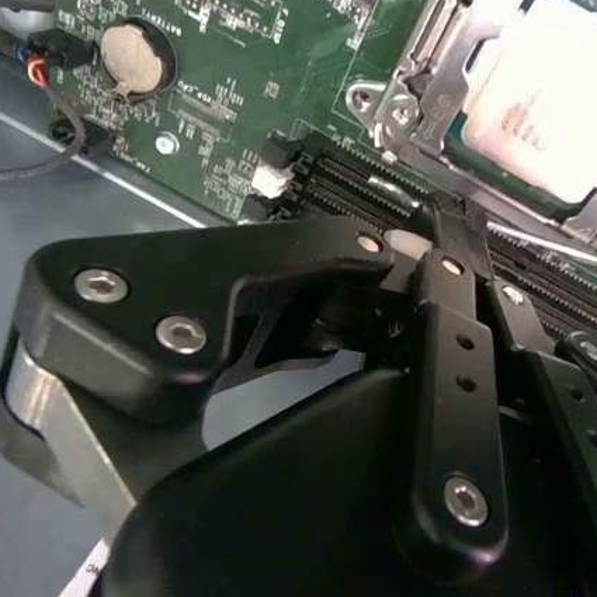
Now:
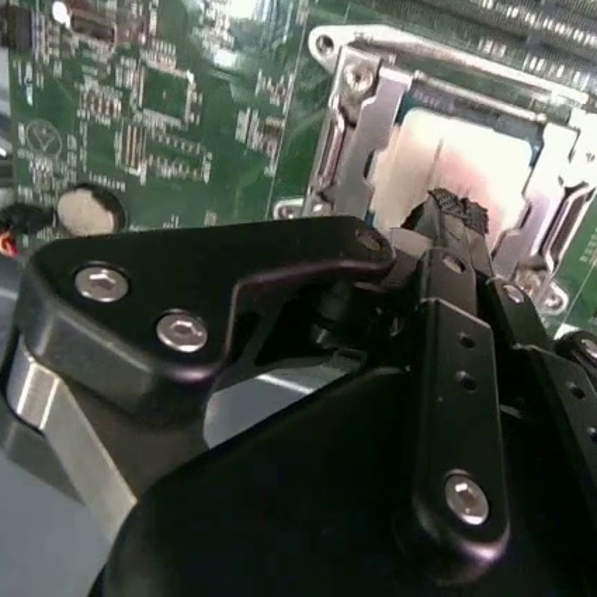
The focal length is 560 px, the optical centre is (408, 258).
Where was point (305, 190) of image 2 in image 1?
[391, 73]
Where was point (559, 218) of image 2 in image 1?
out of view
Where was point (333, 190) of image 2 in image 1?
[425, 79]
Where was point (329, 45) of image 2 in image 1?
out of view
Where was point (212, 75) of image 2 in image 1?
out of view
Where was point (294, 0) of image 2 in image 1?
out of view
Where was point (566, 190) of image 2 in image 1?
out of view
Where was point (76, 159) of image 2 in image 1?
out of view
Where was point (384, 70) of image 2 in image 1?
out of view
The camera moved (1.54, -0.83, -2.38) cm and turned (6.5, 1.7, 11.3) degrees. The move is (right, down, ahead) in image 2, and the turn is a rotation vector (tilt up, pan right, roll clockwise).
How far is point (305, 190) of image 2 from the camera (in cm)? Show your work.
Same point in image 1: (391, 73)
Lens distortion: small
Without the rotation = (391, 73) rotated by (-6.5, -1.7, -11.3) degrees = (346, 149)
Parallax in x = 346 - 305 = 41 px
Pixels from centre = 346 - 408 = -62 px
Depth = (focal length * move right - pixels from centre * move ahead) / parallax = (560 * 1.54 - (-62) * (-2.38)) / 41 = (862.4 - 147.56) / 41 = 714.84 / 41 = 17.4 cm
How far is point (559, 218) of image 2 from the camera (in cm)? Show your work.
Same point in image 1: out of view, so can't triangulate
Estimated depth: about 17.0 cm
